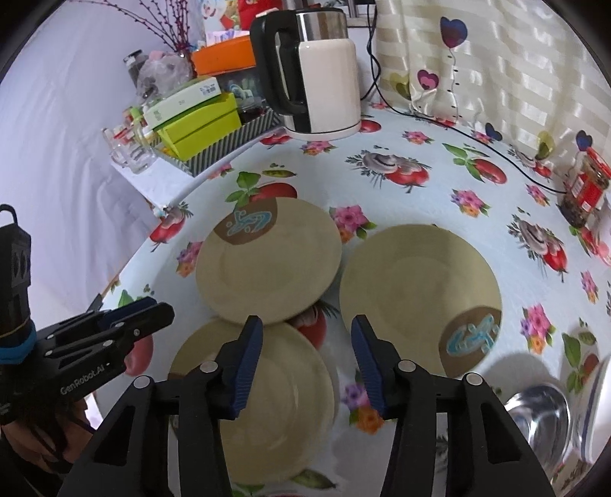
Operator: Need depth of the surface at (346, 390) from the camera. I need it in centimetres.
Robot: 15.8
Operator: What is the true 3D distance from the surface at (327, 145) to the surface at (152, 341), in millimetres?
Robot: 371
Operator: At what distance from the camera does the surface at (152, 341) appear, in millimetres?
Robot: 206
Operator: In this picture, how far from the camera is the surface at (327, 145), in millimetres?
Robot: 349
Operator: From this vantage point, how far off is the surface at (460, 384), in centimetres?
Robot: 6.4
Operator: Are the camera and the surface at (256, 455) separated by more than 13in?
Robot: no
